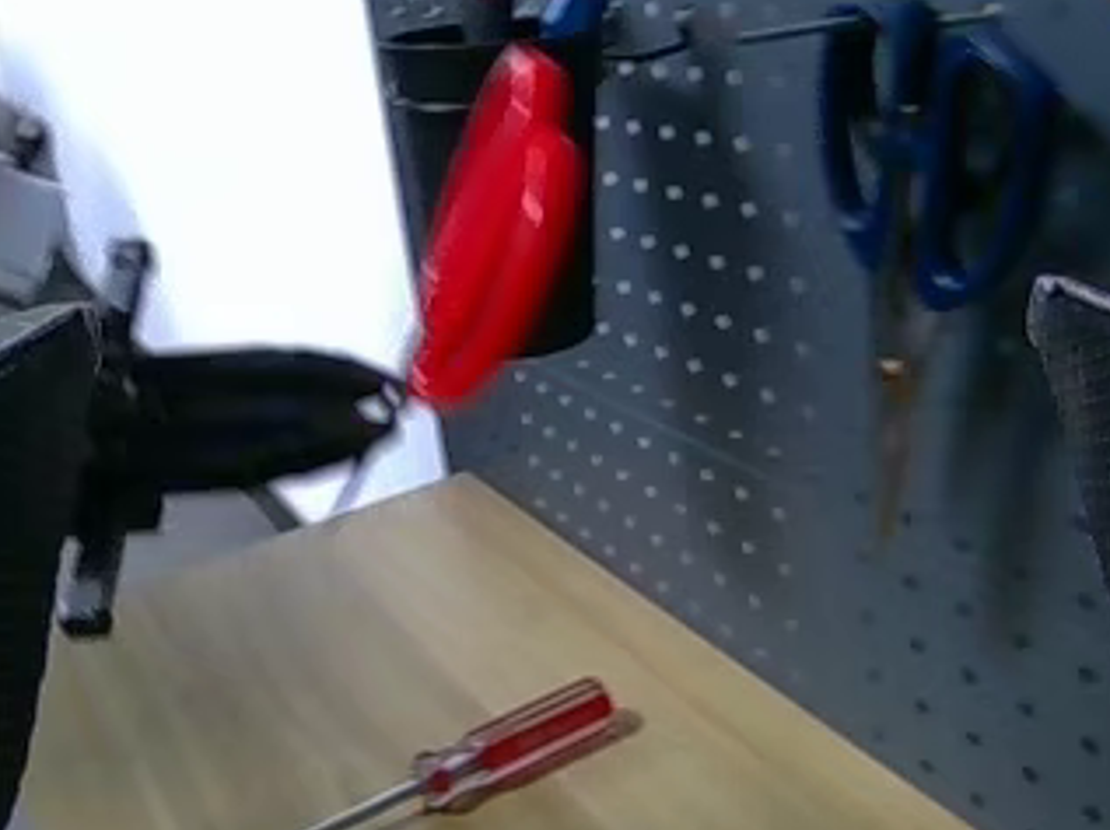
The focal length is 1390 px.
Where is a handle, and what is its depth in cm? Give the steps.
Pixel: (978, 64)
Opposite edges: (973, 304), (1004, 36)
Size in pixels = sqrt((1004 - 973)**2 + (304 - 36)**2) = 270 px
True size ~ 7.1 cm
Depth = focal length * true size / size in pixels = 1390 * 7.1 / 270 = 36.6 cm
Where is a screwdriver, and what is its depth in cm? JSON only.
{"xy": [551, 730], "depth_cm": 55.8}
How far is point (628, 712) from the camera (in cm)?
57.6
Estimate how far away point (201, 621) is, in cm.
72.2
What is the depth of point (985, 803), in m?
0.458
